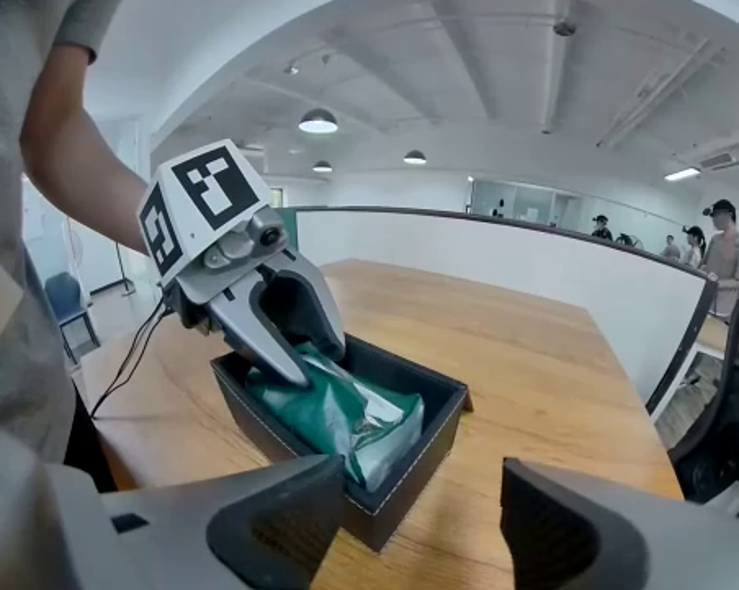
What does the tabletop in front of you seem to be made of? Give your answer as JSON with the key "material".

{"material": "wood"}

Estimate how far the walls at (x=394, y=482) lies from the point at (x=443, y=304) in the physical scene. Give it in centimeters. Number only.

56.7

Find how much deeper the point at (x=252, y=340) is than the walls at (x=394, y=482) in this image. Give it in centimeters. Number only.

6.9

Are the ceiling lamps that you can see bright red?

No, they aren't red.

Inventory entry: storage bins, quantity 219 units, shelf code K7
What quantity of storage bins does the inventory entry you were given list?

The entry lists 219 units of storage bins.

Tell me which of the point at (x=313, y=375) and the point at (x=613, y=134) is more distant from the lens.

point at (x=613, y=134)

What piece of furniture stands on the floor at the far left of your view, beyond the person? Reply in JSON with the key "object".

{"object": "chair"}

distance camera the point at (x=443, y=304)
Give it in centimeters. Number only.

64.2

